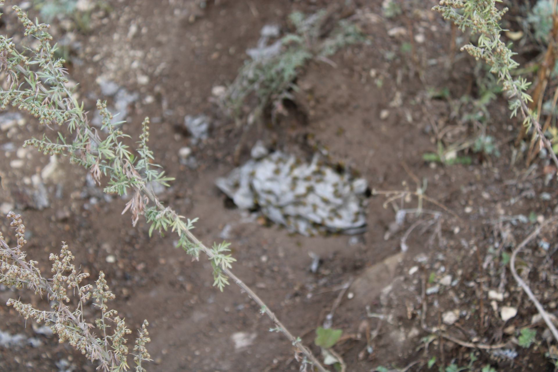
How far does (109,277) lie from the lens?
2689 mm

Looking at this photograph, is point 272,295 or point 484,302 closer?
point 484,302

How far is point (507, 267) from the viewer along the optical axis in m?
2.32

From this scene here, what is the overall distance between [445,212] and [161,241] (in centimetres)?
181

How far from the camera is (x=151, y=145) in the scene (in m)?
3.31

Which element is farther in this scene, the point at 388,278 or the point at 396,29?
the point at 396,29

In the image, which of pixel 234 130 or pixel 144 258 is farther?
pixel 234 130

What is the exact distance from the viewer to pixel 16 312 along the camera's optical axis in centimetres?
241

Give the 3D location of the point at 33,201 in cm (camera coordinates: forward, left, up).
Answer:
(286, 159, -10)

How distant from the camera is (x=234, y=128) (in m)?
3.36

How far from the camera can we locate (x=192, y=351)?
240 cm

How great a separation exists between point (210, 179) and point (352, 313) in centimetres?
143

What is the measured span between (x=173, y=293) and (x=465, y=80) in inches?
95.8

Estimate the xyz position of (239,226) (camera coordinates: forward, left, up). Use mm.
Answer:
(3000, 268, -276)

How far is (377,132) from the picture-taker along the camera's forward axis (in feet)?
9.90

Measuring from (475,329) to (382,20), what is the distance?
89.6 inches

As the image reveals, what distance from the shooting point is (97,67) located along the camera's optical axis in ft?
11.8

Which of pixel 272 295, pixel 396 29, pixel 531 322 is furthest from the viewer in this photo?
pixel 396 29

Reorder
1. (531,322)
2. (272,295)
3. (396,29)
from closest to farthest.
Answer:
(531,322) → (272,295) → (396,29)

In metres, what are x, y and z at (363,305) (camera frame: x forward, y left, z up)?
(2.42, -0.46, -0.66)

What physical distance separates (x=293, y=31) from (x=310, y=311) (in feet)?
6.88

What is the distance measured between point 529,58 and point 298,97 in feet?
5.54

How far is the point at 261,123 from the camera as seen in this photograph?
318 centimetres
